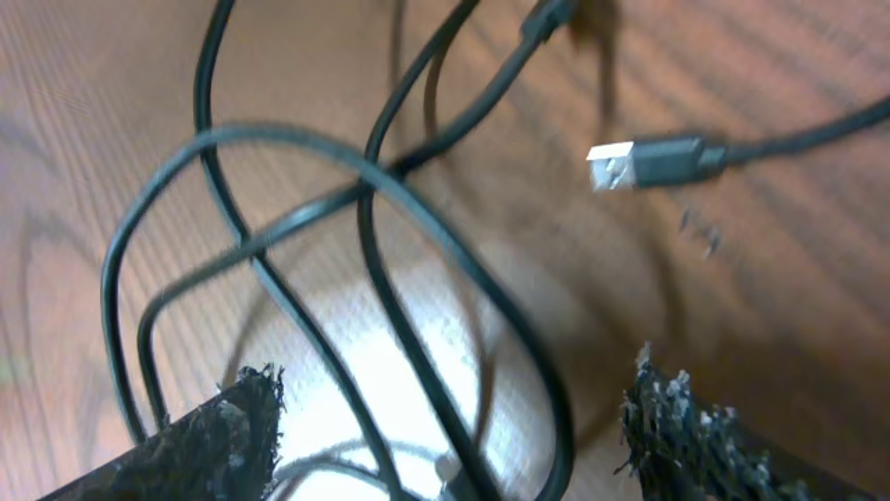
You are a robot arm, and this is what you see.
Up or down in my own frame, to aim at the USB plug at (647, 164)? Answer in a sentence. The answer is up.
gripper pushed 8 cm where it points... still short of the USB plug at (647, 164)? No.
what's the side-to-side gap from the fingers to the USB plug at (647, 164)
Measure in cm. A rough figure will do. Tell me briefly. 6 cm to the right.
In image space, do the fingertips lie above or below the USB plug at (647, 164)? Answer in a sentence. In the camera image, the fingertips are below the USB plug at (647, 164).
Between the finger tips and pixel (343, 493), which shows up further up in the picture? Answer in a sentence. In the picture, the finger tips appear further up.
